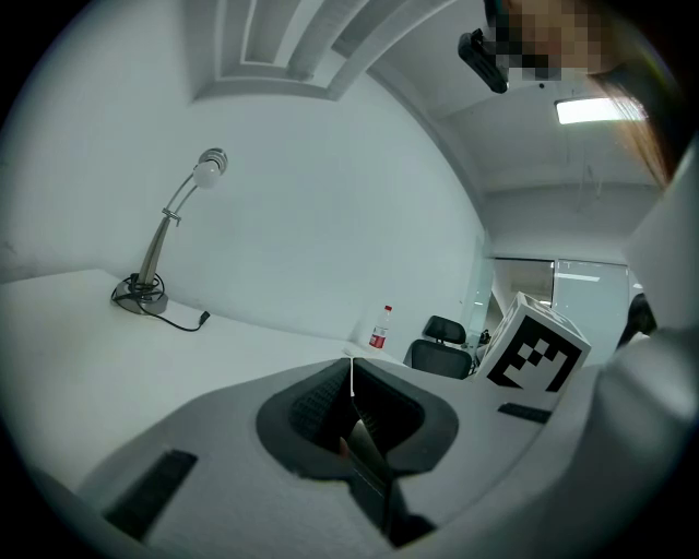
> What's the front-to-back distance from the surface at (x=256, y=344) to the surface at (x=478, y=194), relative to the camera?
The depth gap between the surface at (x=256, y=344) and the farther surface at (x=478, y=194) is 161.7 centimeters.
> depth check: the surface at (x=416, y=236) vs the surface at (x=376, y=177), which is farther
Between the surface at (x=416, y=236) and the surface at (x=376, y=177), the one lying at greater depth is the surface at (x=416, y=236).
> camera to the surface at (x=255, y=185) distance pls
Along the camera's viewing axis, the surface at (x=255, y=185) is 49.3 centimeters out.
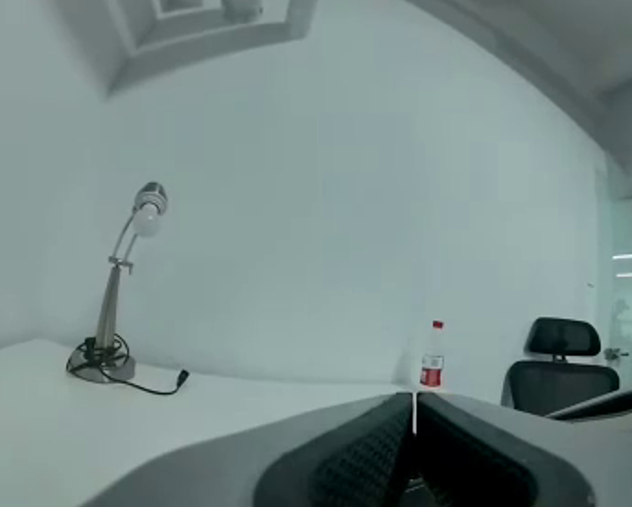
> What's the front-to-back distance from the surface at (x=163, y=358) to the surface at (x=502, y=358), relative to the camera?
The depth gap between the surface at (x=163, y=358) and the farther surface at (x=502, y=358) is 18.2 centimeters.
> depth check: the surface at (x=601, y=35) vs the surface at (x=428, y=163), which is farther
Between the surface at (x=601, y=35) and the surface at (x=428, y=163), the one lying at greater depth is the surface at (x=601, y=35).
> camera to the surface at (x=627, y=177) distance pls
Along the camera's viewing axis, the surface at (x=627, y=177) is 124.1 centimeters out.
